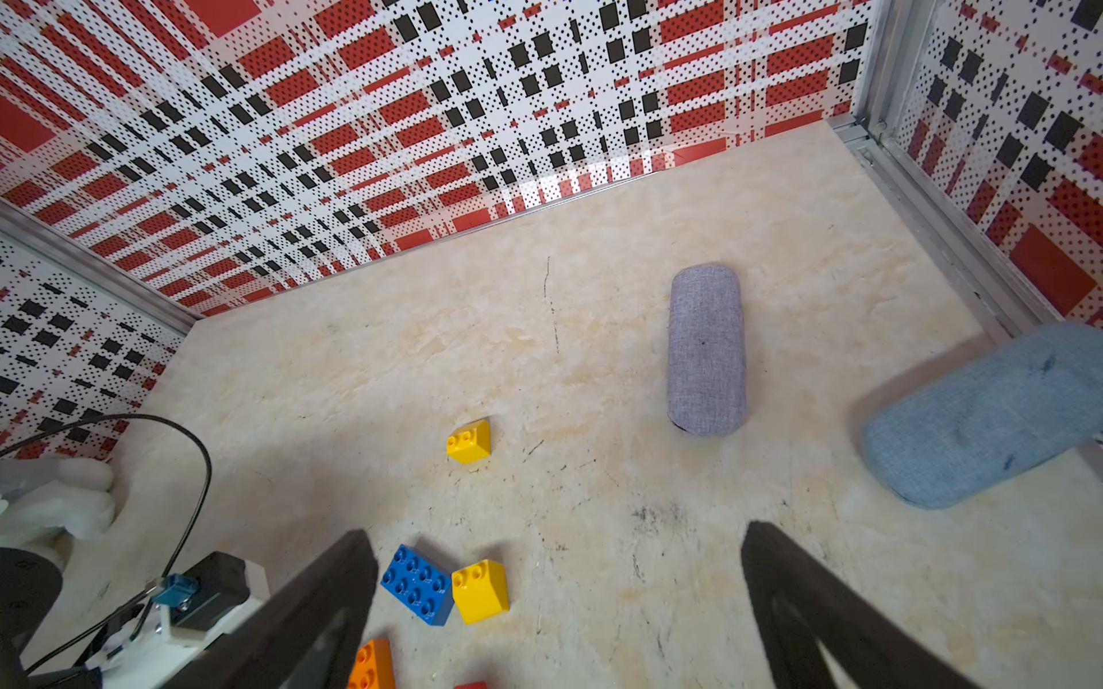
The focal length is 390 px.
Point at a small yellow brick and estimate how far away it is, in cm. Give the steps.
Location: (480, 594)
Opposite edges: (455, 600), (506, 581)
Apparent size = √((506 - 455)² + (600 - 581)²) = 54 px
Real size ≈ 4.0 cm
Distance from the camera = focal length · real size / apparent size = 390 · 4.0 / 54 = 28.9 cm
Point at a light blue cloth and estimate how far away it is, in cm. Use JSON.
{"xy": [1009, 395], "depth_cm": 23.9}
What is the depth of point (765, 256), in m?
0.395
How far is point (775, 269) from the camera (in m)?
0.383
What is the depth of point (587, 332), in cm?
42.2
